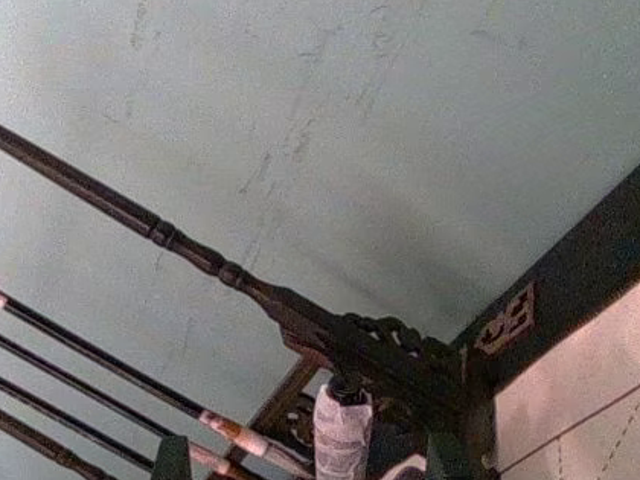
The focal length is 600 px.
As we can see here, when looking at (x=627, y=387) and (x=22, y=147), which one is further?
(x=22, y=147)

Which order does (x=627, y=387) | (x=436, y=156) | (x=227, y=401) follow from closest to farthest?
(x=627, y=387) < (x=436, y=156) < (x=227, y=401)

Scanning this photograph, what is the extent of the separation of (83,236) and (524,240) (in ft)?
1.10

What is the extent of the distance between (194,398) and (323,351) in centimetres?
30.3

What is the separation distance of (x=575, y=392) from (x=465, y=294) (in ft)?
0.49

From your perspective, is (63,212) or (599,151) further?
(63,212)

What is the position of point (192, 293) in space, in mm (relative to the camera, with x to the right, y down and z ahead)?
(-105, 44, 486)

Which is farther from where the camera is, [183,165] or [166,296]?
[166,296]

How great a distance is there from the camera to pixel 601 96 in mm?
329

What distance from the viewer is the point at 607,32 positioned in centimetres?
31.1

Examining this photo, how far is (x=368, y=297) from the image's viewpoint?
0.44 meters

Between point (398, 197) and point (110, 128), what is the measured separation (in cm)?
20.2

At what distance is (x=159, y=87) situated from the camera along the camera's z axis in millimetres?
383

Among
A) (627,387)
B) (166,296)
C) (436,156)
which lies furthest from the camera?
(166,296)

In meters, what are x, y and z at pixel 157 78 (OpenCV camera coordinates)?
(-0.104, -0.103, 0.380)

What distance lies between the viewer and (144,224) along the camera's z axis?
0.989 feet

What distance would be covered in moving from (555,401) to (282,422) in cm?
15.7

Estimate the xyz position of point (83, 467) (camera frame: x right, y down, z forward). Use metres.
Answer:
(-0.181, 0.174, 0.440)

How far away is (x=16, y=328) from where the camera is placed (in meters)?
0.56

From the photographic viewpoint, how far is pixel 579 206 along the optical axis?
0.36 m

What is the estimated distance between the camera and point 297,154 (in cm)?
38.9

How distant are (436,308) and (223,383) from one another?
0.22 m

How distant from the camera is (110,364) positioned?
0.35 m
